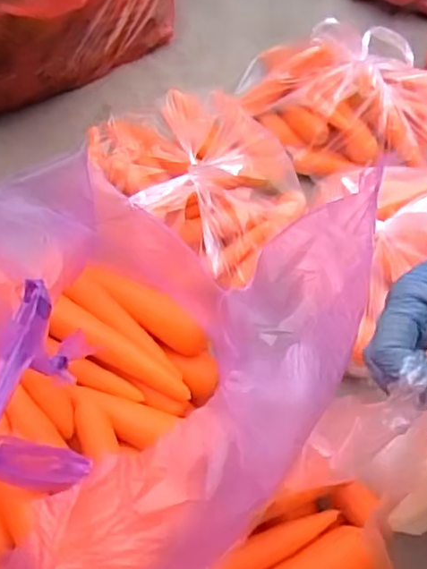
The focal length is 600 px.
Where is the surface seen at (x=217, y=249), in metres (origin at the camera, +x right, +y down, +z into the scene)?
(0.004, -0.038, 0.623)

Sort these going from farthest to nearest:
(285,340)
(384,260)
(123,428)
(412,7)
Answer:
(412,7) → (384,260) → (123,428) → (285,340)

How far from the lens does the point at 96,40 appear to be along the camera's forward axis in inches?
31.30

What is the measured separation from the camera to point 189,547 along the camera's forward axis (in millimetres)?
292

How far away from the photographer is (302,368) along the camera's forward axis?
34.4 centimetres

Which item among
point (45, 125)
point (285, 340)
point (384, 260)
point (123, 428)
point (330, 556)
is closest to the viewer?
point (285, 340)

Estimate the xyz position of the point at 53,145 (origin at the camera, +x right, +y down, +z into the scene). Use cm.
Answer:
(-20.9, -18.1, 75.8)

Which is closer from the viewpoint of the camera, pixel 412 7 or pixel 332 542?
pixel 332 542

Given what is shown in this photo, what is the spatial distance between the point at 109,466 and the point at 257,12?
0.829m

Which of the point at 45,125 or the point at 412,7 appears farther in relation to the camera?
the point at 412,7

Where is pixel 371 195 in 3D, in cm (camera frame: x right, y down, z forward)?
(11.4, -6.5, 43.5)

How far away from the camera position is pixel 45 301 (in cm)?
33.6

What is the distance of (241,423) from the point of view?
0.320 m

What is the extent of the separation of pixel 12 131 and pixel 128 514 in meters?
0.605

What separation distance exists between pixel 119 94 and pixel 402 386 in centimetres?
62.1

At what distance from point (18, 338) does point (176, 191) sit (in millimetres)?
338

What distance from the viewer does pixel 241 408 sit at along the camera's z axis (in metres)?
0.323

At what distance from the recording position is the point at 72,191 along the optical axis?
1.370 feet

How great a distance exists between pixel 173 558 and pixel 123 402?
185 millimetres

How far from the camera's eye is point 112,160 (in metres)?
0.674

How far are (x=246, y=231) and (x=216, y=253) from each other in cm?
4.2

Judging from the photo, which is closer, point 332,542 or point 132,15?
point 332,542

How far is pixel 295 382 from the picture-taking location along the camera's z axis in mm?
340
